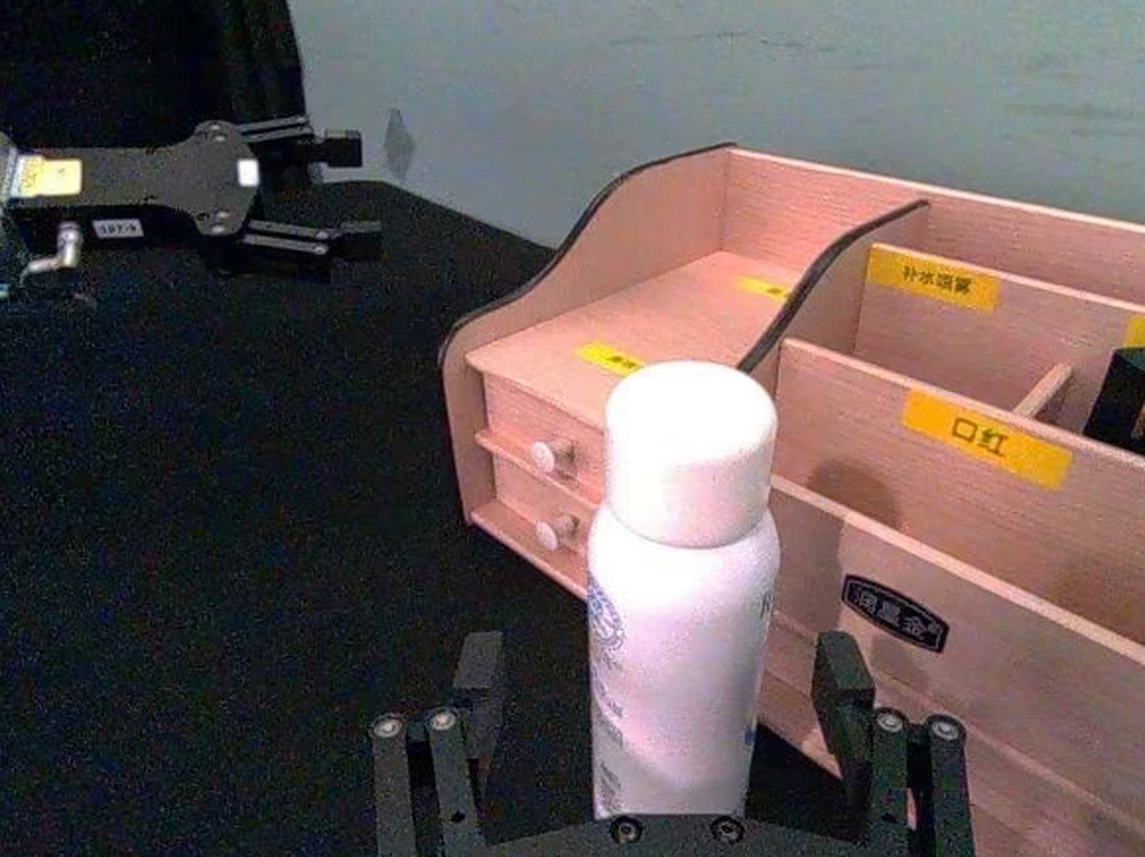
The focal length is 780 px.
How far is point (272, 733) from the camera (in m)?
0.258
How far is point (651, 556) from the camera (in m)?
0.164
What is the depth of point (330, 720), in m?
0.263
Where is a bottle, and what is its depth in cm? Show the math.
Position in the image: (682, 536)
Endpoints: (590, 590), (771, 590)
Size in the image = 771 - 590 = 181 px
Physical size ≈ 4.0 cm
Distance = focal length × physical size / size in the image = 780 × 4.0 / 181 = 17.2 cm
